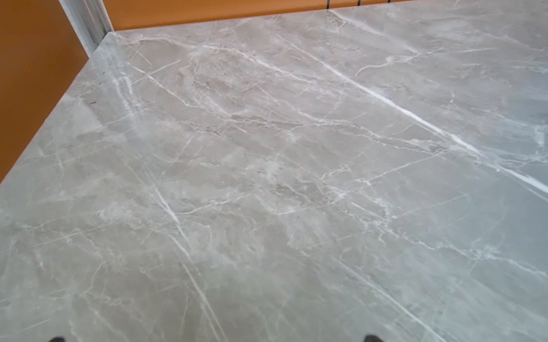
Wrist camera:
> Report the depth value at pixel [478, 139].
24.9cm.
> Figure out whether pixel [53, 77] or pixel [483, 161] is nearer the camera.
Pixel [483, 161].
> Pixel [248, 83] — depth?
30.5cm.
> What's the camera's distance to pixel [181, 196]?
22.1cm.
> How far is pixel [232, 116] from where the picture was taken?
27.5cm.
> Compute the depth of pixel [205, 62] in camera coordinates.
33.2cm.
> Straight-line distance, pixel [53, 77] to pixel [248, 83]?
24.1cm.
